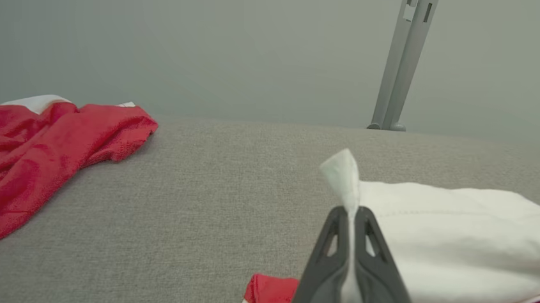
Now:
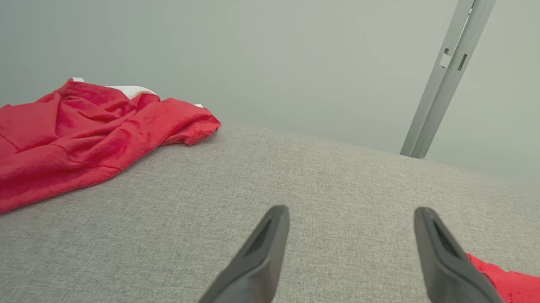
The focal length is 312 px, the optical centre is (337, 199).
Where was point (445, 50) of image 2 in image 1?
[408, 1]
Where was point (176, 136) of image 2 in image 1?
[100, 153]
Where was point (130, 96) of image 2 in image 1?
[37, 110]
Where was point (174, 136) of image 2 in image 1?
[96, 153]
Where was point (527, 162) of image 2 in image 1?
[503, 113]
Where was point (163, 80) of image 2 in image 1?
[94, 71]
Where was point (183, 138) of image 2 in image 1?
[109, 154]
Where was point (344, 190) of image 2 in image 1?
[310, 190]
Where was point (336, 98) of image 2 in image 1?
[294, 68]
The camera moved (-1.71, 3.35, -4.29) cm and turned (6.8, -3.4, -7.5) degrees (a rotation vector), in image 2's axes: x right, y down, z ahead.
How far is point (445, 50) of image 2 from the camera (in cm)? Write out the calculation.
Same point in image 1: (408, 1)
Lens distortion: small
With the camera's turn undone = (408, 1) rotated by (-6.8, 3.4, 7.5) degrees = (445, 58)
Shift in y = 58 − 50 = 8 px, too small to triangulate
Depth ≈ 66.6 cm
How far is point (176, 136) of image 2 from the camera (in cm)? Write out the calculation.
Same point in image 1: (100, 153)
Lens distortion: too large to triangulate
Depth ≈ 32.4 cm
